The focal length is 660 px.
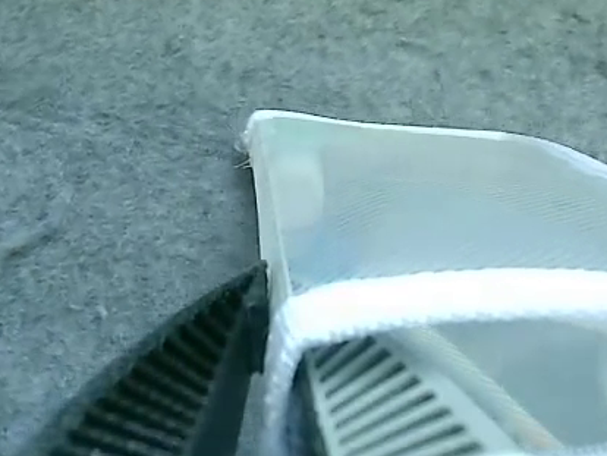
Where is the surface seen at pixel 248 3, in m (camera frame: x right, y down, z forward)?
(-0.026, -0.108, 0.312)

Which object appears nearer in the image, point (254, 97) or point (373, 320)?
point (373, 320)

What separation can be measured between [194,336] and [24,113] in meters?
0.226

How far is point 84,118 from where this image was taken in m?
0.303

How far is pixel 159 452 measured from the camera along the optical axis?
0.089m

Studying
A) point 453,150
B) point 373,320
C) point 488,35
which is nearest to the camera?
point 373,320

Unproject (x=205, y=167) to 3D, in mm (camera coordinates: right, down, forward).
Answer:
(-45, -28, 304)

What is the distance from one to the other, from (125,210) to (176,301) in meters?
0.048

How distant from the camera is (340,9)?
12.38 inches

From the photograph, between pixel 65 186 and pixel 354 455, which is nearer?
pixel 354 455

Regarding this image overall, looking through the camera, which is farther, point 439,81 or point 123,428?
point 439,81

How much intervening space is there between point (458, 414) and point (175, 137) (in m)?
0.236

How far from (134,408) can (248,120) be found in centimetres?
22.4

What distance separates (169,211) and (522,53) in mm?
184

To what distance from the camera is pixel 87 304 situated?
29.6cm

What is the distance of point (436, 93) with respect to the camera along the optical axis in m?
0.313

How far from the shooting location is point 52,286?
29.6 cm

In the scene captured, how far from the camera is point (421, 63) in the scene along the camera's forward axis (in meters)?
0.314

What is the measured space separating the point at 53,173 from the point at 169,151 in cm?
5.3

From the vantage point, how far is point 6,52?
303mm

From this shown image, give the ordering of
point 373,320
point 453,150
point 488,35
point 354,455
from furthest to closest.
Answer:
point 488,35 > point 453,150 > point 373,320 > point 354,455

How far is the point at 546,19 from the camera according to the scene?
0.320 m

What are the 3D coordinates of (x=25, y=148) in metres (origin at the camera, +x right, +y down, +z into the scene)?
(-0.127, -0.036, 0.300)
